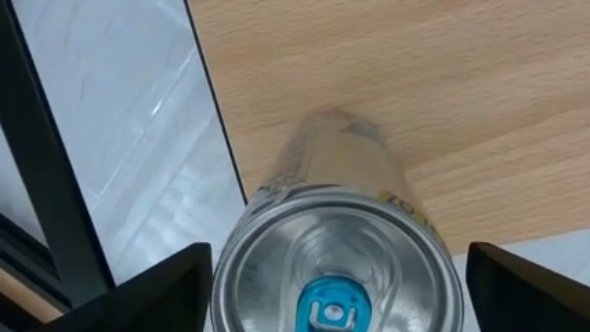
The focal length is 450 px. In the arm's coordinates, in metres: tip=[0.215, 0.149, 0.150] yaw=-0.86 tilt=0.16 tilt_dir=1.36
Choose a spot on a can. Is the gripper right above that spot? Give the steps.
Can: pixel (337, 302)
Going straight down, the gripper lands at: (335, 261)
Gap right in the image ≈ 0.001 m
Gap up in the image ≈ -0.005 m
Image right, in the arm's axes = (cos(yaw), sin(yaw)) = (cos(-0.86), sin(-0.86)) = (0.652, -0.758)
Image up, in the arm's axes = (-sin(yaw), cos(yaw)) = (0.758, 0.652)
Move = gap right × image right + gap up × image up = 0.001 × (0.652, -0.758) + (-0.005) × (0.758, 0.652) = (-0.003, -0.004) m
Goal = tip + move = (0.215, 0.149) + (-0.003, -0.004) = (0.212, 0.145) m
Distance to move = √((-0.003)² + (-0.004)²) = 0.005 m
Lined up (within 0.02 m)? 0.005 < 0.02, so yes
